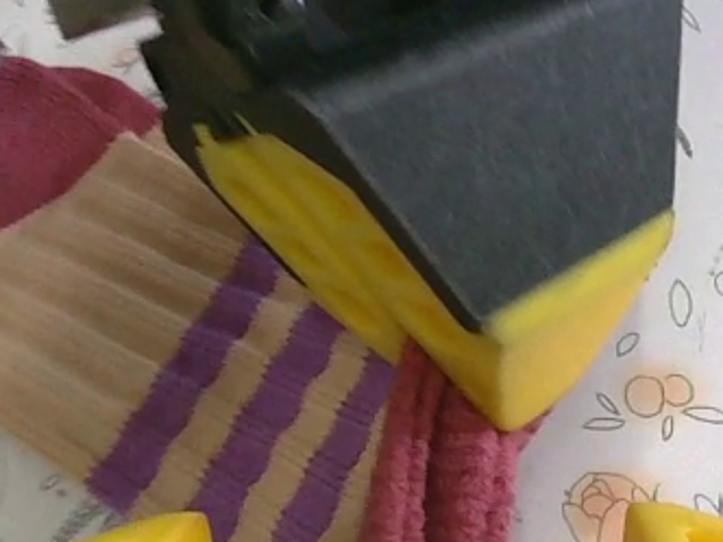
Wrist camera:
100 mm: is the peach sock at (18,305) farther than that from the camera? yep
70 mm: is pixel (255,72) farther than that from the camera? yep
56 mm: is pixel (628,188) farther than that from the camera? yep
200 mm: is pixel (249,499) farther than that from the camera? nope
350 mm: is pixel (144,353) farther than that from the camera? nope
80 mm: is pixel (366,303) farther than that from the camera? yep
